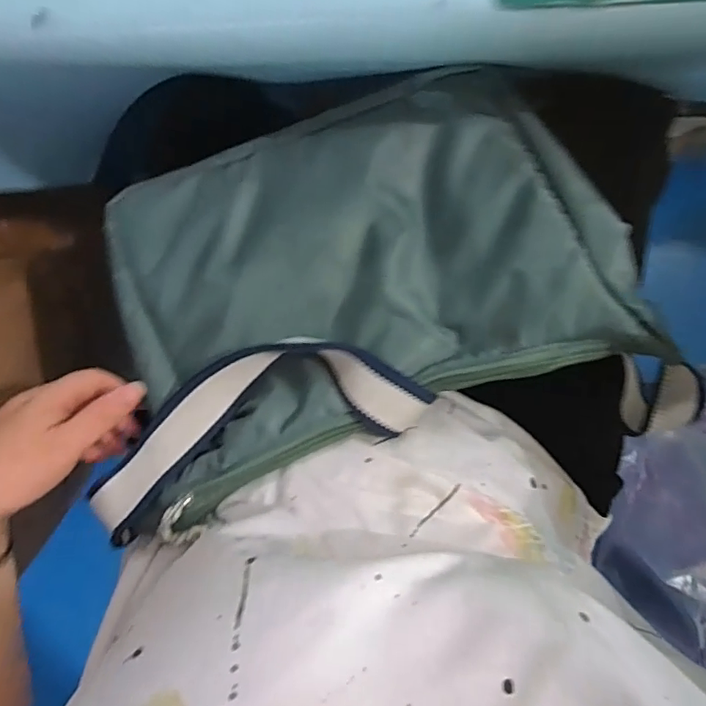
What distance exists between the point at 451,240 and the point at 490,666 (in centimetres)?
26.5

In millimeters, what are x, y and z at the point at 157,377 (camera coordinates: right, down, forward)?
(-141, 18, 389)

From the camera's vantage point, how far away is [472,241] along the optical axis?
1.217 ft

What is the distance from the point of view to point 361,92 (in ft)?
1.382

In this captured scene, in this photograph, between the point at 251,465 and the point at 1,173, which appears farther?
the point at 1,173

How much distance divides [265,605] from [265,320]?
206 millimetres

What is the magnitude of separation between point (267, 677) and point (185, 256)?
0.937 feet

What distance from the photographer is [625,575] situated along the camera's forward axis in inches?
29.54

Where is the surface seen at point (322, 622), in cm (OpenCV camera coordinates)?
(-1.3, 11.7, 23.0)

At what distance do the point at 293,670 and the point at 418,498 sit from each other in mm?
149

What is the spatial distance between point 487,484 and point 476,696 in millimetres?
160

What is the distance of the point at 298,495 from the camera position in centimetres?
34.5

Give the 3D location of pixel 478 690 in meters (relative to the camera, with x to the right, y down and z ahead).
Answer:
(0.054, 0.143, 0.220)

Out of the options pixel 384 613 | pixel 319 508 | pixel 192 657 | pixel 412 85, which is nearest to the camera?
pixel 192 657

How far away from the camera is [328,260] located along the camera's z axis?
385 millimetres

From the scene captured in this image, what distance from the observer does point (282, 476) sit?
0.364m

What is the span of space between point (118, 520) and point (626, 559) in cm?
70.9

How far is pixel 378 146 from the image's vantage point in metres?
0.399

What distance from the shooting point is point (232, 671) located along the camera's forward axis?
0.679 feet

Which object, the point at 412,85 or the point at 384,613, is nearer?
the point at 384,613

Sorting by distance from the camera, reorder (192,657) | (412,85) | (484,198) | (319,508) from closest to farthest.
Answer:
(192,657) < (319,508) < (484,198) < (412,85)

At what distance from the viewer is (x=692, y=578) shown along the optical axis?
1.974 feet

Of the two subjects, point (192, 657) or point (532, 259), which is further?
point (532, 259)
